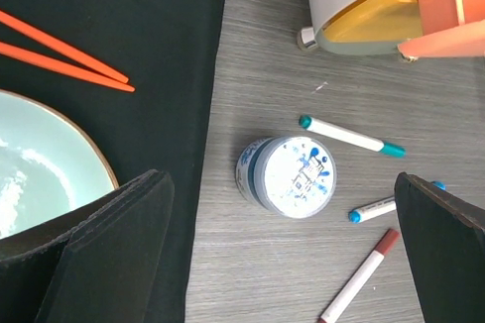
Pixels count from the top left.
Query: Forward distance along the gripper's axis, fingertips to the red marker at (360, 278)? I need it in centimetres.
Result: 5.3
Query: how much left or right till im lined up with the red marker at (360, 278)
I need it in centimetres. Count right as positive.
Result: 7.2
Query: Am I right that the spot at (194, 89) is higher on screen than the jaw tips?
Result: yes
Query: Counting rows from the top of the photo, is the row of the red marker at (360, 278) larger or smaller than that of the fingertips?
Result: larger
